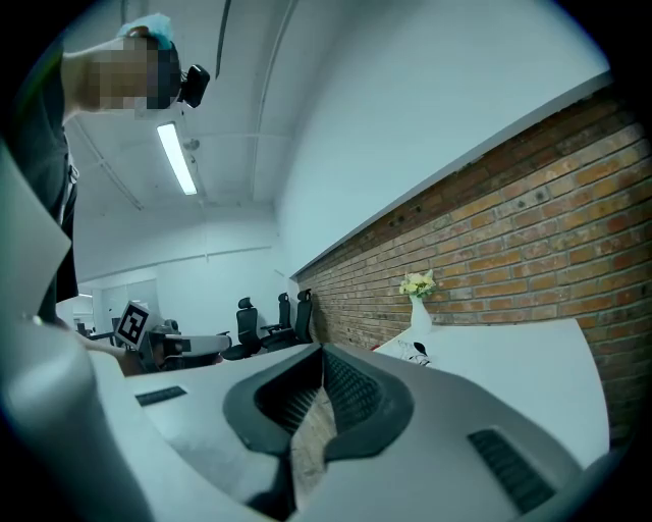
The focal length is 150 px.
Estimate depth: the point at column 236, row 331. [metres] About 2.27 metres
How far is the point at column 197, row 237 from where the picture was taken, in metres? About 2.32 metres
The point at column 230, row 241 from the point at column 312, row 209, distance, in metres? About 1.94 metres
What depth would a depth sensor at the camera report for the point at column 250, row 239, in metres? About 2.73 metres
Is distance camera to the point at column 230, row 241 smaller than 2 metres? Nope
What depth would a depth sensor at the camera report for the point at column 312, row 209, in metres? About 1.49 metres
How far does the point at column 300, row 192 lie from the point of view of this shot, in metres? About 1.71 metres
